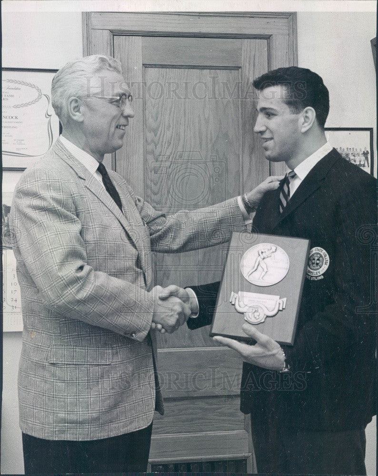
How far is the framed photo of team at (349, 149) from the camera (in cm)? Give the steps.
Edges: (326, 137), (373, 137)
Physical size ≈ 18.7 cm
Apparent size = 373 − 326 = 47 px
Focal length ≈ 490 px
Depth = focal length × physical size / apparent size = 490 × 18.7 / 47 = 195.0 cm
